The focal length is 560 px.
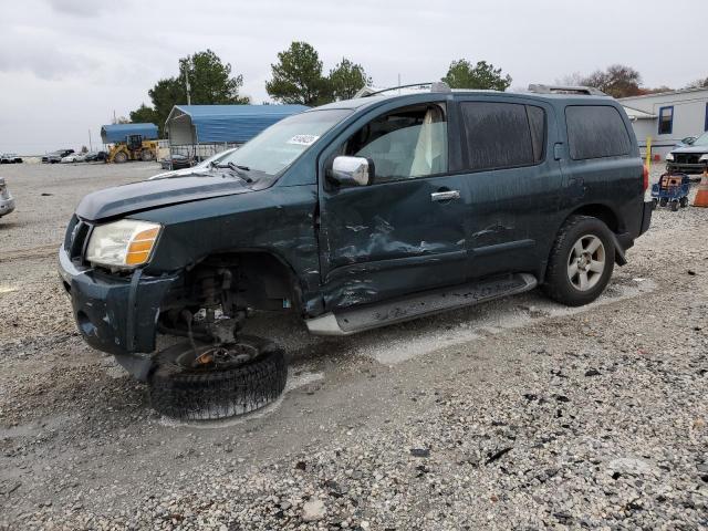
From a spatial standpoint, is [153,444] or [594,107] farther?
[594,107]

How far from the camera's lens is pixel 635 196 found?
5164 millimetres

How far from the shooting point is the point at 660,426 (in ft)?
9.72

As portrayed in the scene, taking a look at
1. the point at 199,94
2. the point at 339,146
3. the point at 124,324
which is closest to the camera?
the point at 124,324

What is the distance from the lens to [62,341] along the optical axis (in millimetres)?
4516

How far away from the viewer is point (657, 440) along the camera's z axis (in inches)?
111

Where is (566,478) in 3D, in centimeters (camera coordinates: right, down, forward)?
(98, 98, 256)

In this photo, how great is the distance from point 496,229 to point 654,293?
218cm

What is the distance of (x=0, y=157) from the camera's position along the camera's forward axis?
2467 inches

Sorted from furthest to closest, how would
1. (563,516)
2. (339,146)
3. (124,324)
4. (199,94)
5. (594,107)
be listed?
(199,94), (594,107), (339,146), (124,324), (563,516)

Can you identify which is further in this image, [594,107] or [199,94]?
[199,94]

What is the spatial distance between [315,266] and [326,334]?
1.55 feet

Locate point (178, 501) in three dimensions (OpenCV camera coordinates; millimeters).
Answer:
(-792, 1067, 2514)

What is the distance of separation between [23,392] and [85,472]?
1.23m

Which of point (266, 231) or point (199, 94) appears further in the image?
point (199, 94)

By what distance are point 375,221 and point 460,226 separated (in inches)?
29.0

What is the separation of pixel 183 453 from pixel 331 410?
86cm

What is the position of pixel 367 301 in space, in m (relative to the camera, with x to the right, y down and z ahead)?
(0.09, 0.24, 3.78)

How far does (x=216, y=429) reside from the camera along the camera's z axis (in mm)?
3139

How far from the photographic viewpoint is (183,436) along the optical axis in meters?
3.07

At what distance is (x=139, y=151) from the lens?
49469 millimetres

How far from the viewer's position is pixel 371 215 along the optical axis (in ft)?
12.1

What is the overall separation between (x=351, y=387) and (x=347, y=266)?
31.0 inches
